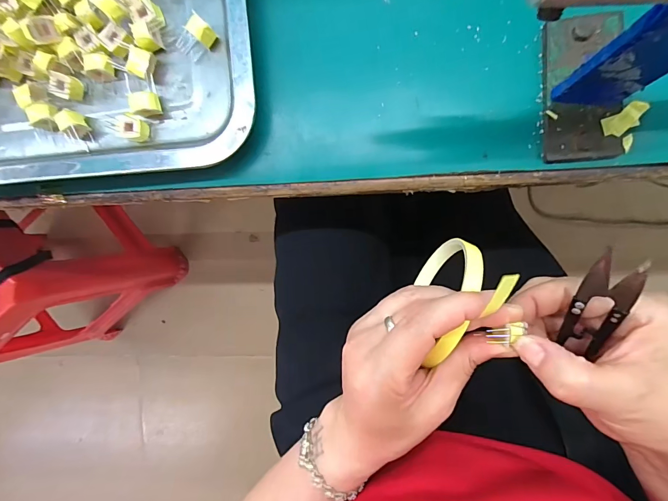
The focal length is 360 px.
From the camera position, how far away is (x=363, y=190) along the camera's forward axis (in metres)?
0.234

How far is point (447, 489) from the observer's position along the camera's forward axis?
0.217m

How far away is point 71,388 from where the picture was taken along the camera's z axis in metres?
1.004

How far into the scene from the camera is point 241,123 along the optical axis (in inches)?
8.42

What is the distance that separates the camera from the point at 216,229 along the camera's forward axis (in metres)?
0.992

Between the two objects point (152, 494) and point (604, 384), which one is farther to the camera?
point (152, 494)

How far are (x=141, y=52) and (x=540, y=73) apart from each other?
0.242m

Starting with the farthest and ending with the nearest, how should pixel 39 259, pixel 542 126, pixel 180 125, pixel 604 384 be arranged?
1. pixel 39 259
2. pixel 180 125
3. pixel 542 126
4. pixel 604 384

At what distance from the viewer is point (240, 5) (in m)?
0.207

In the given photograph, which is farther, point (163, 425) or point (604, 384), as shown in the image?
point (163, 425)

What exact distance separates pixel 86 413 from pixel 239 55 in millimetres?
1191

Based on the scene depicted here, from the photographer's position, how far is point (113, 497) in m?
1.096

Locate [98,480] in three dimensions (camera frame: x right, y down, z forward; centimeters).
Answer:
(-71.2, 69.7, 108.6)

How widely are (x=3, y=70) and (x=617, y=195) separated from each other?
1.087 meters

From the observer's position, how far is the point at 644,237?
0.864 meters

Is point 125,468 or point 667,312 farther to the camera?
point 125,468

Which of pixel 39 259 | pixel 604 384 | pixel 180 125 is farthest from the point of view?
pixel 39 259

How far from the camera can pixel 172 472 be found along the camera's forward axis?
108.1 centimetres

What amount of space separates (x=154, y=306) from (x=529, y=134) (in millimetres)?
1010

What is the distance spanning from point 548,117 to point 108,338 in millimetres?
1153

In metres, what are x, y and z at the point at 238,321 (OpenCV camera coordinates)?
(-0.283, 0.209, 1.063)

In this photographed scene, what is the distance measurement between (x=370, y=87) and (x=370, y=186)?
60 mm

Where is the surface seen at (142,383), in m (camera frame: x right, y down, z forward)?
(-0.554, 0.386, 1.041)
